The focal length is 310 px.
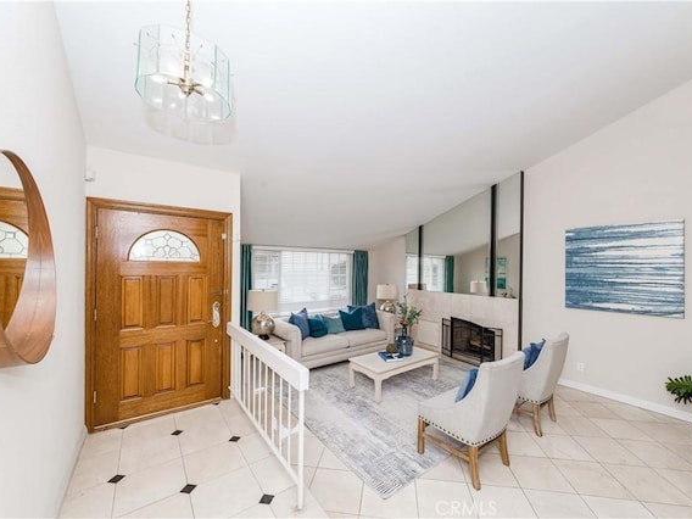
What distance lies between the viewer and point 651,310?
3181 millimetres

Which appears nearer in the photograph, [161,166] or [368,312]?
[161,166]

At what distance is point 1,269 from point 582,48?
11.7 ft

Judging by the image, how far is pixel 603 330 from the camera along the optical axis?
355 centimetres

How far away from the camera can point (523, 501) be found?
194 centimetres

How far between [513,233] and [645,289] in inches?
62.9

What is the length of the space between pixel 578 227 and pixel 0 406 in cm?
495

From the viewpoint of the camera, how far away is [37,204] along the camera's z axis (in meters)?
1.24

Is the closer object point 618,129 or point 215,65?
point 215,65

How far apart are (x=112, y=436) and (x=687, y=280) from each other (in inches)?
217

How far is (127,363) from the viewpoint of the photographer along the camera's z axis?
281 cm

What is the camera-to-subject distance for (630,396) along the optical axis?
10.9 feet

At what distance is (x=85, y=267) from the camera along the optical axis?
2.61 m

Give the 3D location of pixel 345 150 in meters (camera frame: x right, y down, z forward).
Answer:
(0.00, -1.13, 3.19)

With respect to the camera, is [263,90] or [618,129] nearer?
[263,90]

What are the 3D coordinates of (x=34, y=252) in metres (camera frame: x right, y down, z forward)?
(-1.23, -0.03, 1.26)

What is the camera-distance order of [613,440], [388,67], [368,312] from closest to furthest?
[388,67] → [613,440] → [368,312]

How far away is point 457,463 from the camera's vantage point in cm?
232

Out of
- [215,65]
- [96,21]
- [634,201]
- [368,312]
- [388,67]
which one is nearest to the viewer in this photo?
[215,65]

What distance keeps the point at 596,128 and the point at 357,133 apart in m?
2.93

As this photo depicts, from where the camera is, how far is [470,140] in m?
3.31

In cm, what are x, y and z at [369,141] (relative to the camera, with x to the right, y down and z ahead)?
(25, -119, 310)

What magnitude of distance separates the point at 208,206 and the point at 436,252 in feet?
12.6
